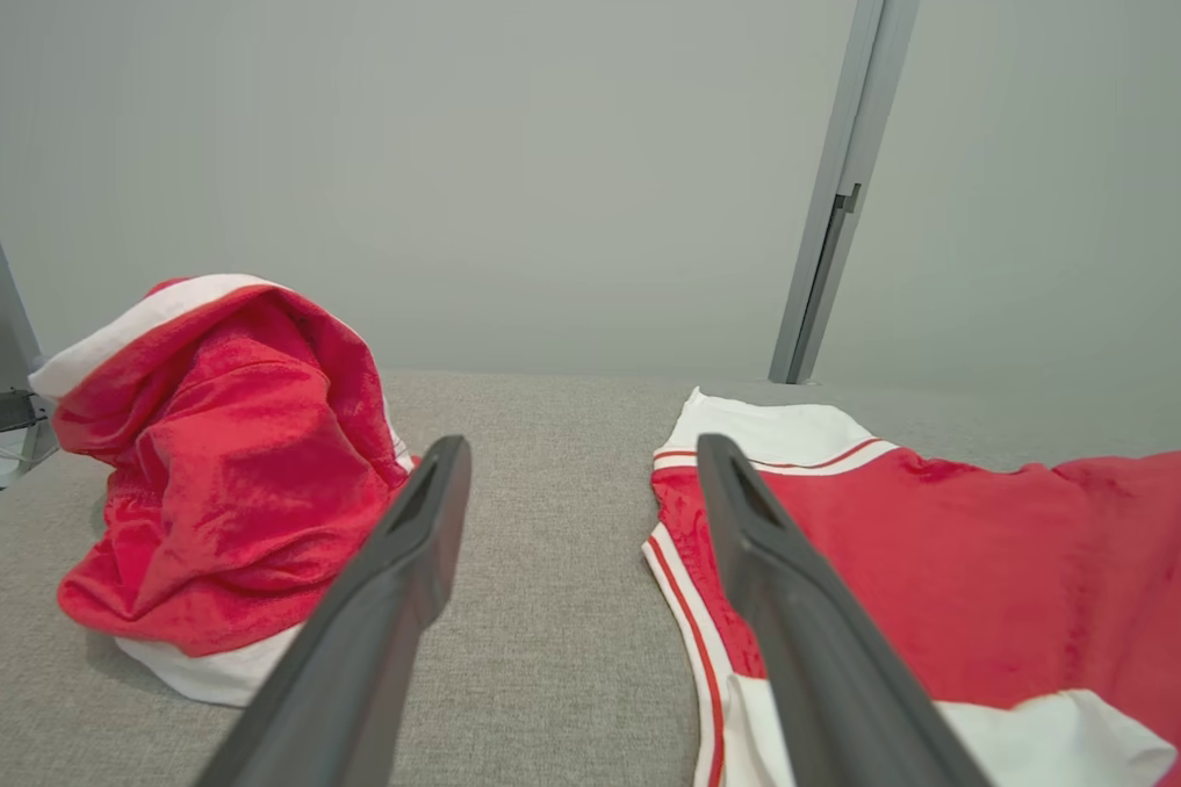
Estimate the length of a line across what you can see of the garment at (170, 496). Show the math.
Physical size ≈ 14.4 cm
Edge pixels: (80, 622), (310, 301)
Size in the image = sqrt((310 - 80)^2 + (622 - 301)^2) = 395 px
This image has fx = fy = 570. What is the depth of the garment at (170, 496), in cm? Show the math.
Distance from the camera = focal length * physical size / size in the image = 570 * 14.4 / 395 = 20.8 cm
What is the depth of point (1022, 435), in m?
0.424
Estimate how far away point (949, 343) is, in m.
0.787
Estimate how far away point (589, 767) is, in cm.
19.1
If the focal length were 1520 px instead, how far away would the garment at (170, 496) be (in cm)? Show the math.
Distance from the camera = focal length * physical size / size in the image = 1520 * 14.4 / 395 = 55.4 cm
